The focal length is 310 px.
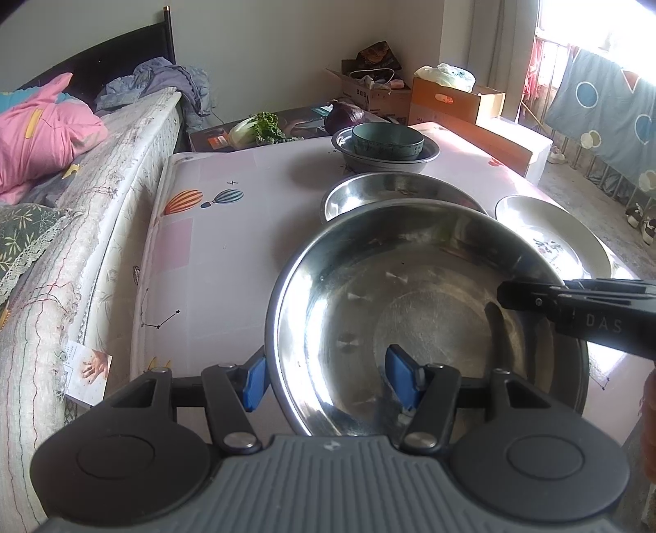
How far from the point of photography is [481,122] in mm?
961

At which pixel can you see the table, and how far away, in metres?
[213,254], 0.327 metres

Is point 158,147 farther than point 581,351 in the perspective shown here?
Yes

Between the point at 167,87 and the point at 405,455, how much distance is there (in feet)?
4.987

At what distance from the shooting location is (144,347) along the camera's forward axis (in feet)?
0.815

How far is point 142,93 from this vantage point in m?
0.974

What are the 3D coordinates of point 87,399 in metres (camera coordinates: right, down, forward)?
(-0.219, 0.109, 0.195)

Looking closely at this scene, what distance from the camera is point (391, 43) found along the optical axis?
1.447 meters

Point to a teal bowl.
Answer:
(388, 139)

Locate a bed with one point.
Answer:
(62,229)

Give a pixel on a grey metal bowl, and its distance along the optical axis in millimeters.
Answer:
[384, 165], 392 millimeters

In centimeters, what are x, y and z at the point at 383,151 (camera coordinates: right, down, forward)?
(7.7, -18.2, 40.6)

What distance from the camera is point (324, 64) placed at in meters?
1.590

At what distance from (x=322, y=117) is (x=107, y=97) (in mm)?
995

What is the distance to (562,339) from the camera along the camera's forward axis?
14.2 cm

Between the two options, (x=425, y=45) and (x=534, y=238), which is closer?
(x=534, y=238)

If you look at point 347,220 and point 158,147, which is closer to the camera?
point 347,220

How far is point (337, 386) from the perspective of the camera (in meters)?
0.154

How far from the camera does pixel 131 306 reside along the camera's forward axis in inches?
16.32

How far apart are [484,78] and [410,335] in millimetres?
1744

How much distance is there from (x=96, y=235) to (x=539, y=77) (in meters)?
3.026

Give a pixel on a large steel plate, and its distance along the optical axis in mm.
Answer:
(431, 295), 191 mm
